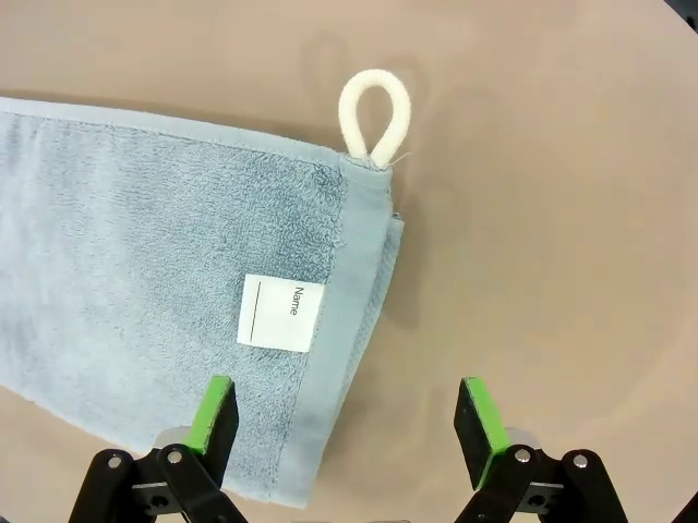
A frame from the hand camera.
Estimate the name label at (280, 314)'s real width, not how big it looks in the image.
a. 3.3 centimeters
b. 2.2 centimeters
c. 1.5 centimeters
a

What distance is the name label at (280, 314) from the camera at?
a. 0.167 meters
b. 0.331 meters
a

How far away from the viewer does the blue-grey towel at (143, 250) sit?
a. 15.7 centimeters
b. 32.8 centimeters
a

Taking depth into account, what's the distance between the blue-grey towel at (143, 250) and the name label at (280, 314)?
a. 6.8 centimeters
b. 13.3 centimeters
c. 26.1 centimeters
a

